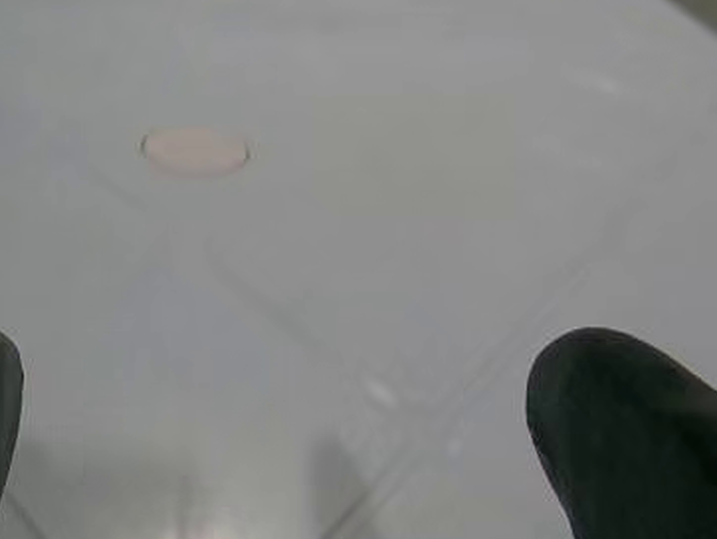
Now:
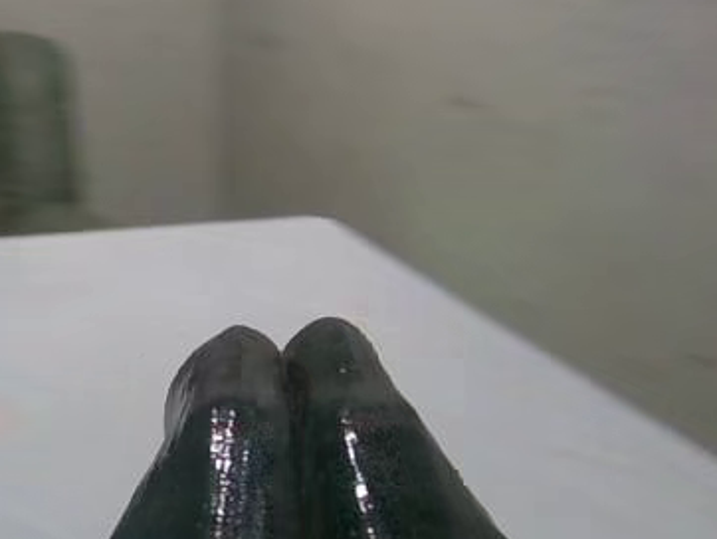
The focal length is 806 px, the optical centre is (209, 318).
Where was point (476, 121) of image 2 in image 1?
out of view
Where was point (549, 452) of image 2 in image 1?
out of view
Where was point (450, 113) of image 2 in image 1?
out of view
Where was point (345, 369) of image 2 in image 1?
on the gripper
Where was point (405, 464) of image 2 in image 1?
on the gripper
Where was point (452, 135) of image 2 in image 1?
out of view
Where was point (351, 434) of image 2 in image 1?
on the gripper
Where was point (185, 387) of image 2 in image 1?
on the gripper
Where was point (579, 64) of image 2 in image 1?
out of view
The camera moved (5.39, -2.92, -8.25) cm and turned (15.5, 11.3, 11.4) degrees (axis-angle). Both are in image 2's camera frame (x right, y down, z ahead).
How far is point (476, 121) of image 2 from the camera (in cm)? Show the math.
Same point in image 1: out of view, so can't triangulate
Depth by eye ≈ 90.7 cm
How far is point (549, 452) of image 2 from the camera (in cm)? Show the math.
Same point in image 1: out of view, so can't triangulate
Depth by eye ≈ 39.7 cm
